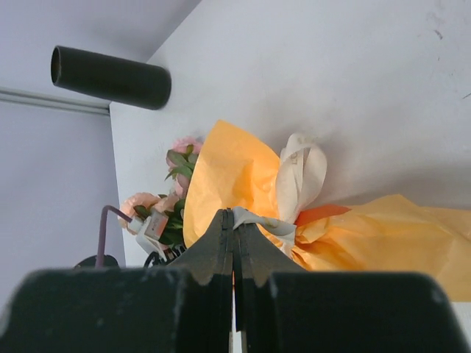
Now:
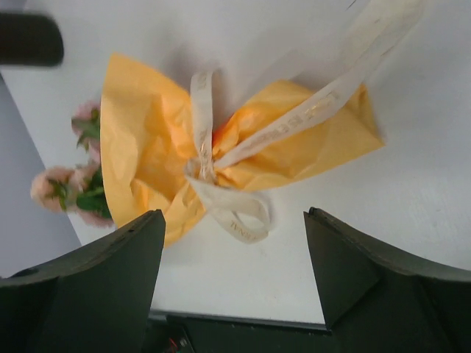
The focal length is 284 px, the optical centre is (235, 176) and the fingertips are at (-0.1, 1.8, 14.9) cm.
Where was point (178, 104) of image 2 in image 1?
[269, 172]
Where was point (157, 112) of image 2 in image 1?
[247, 176]
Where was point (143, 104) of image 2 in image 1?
[235, 167]
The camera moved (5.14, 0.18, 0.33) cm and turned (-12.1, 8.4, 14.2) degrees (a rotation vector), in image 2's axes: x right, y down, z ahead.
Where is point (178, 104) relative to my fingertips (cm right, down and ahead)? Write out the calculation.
Match in image 1: (269, 172)
Lens distortion: small
With the camera's turn undone = (269, 172) rotated by (12.1, -8.4, -14.2) degrees = (218, 108)
Shift in x = 218 - 178 = 40 px
Pixels from centre = 218 - 235 = -17 px
Depth = (focal length · move right - pixels from centre · move ahead) / shift = (284 · 5.14 - (-17) · 0.33) / 40 = (1459.76 - (-5.61)) / 40 = 1465.37 / 40 = 36.6 cm
Right of the camera = (x - centre x) · depth / focal length = (178 - 235) · 36.6 / 284 = -7.3 cm
Down from the camera = (y - centre y) · depth / focal length = (104 - 176) · 36.6 / 284 = -9.3 cm
Offset = (right, down, depth) - fingertips = (-7.3, -9.3, 36.6) - (-0.1, 1.8, 14.9) = (-7.2, -11.1, 21.7) cm
If I closed now, would that point be between the fingertips? no
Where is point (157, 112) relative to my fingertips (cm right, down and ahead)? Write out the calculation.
Match in image 1: (247, 176)
Lens distortion: small
With the camera's turn undone = (247, 176) rotated by (12.1, -8.4, -14.2) degrees = (197, 118)
Shift in x = 197 - 157 = 40 px
Pixels from centre = 197 - 235 = -38 px
Depth = (focal length · move right - pixels from centre · move ahead) / shift = (284 · 5.14 - (-38) · 0.33) / 40 = (1459.76 - (-12.54)) / 40 = 1472.3 / 40 = 36.8 cm
Right of the camera = (x - centre x) · depth / focal length = (157 - 235) · 36.8 / 284 = -10.1 cm
Down from the camera = (y - centre y) · depth / focal length = (112 - 176) · 36.8 / 284 = -8.3 cm
Offset = (right, down, depth) - fingertips = (-10.1, -8.3, 36.8) - (-0.1, 1.8, 14.9) = (-10.0, -10.1, 21.9) cm
If I closed now, would that point be between the fingertips? no
